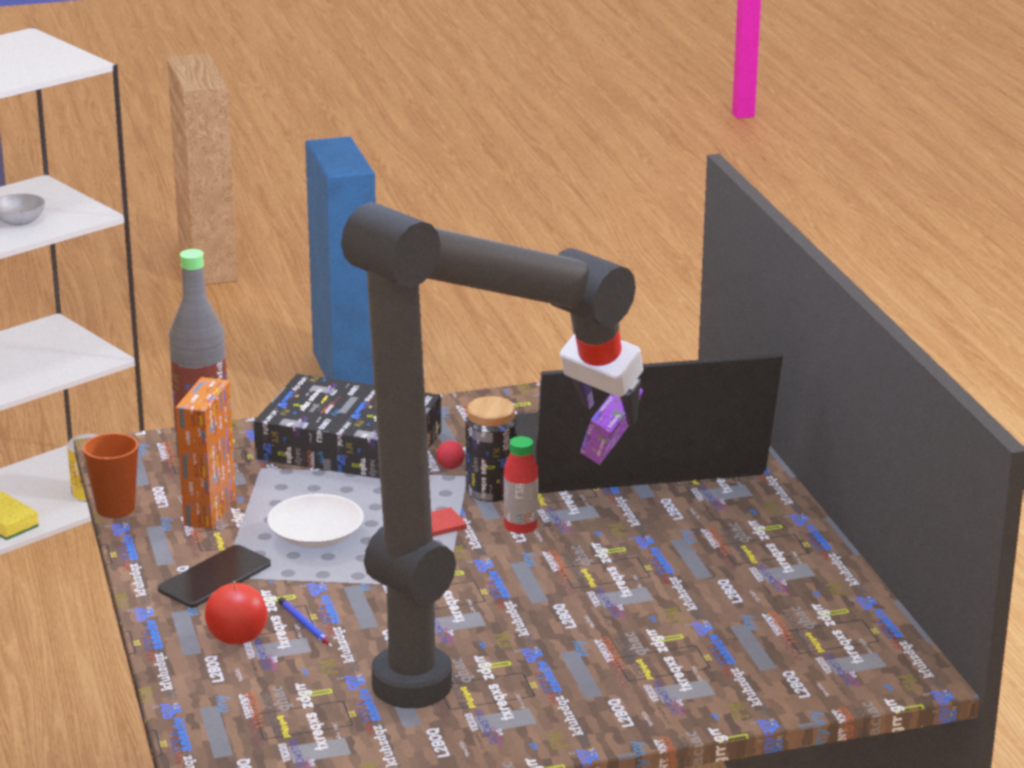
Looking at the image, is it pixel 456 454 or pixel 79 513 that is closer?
pixel 456 454

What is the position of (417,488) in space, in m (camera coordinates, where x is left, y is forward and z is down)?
(0.105, 2.579, 0.116)

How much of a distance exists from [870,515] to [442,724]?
0.655 m

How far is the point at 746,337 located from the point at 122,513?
91.6 centimetres

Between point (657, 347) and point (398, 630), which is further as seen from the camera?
point (657, 347)

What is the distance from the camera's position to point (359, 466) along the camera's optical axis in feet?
10.446

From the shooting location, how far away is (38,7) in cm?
718.9

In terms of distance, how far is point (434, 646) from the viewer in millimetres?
2697

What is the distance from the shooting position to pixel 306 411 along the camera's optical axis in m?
3.232

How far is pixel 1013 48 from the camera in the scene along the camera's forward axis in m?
6.866

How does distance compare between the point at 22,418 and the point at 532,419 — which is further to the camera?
the point at 22,418

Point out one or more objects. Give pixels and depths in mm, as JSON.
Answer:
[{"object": "box", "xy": [206, 452], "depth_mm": 3007}]

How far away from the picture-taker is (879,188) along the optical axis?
19.190ft

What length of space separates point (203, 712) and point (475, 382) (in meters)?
2.219

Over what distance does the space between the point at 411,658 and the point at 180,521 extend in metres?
0.533

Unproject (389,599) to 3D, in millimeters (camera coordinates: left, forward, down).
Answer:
(140, 2658, 247)

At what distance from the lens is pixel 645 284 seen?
17.409 feet

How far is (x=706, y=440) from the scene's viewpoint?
314.1 centimetres
